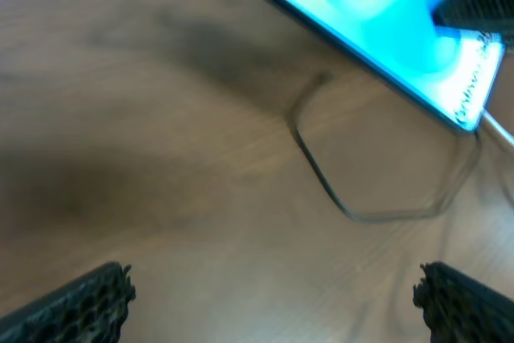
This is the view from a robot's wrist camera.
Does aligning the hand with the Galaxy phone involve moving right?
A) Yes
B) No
A
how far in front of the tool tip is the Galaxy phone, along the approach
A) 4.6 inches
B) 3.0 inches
A
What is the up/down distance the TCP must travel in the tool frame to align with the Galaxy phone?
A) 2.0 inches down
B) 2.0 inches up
B
